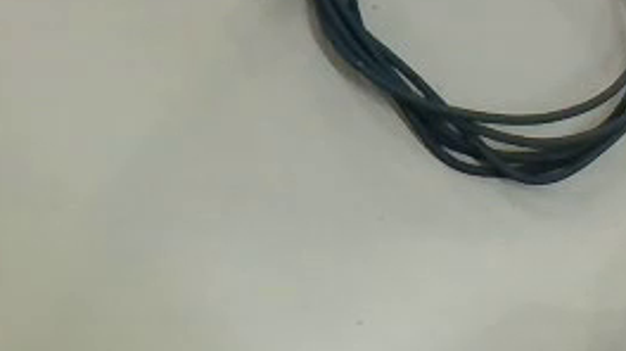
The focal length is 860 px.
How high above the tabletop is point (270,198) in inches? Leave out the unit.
0.0
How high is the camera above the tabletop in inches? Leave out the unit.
13.1
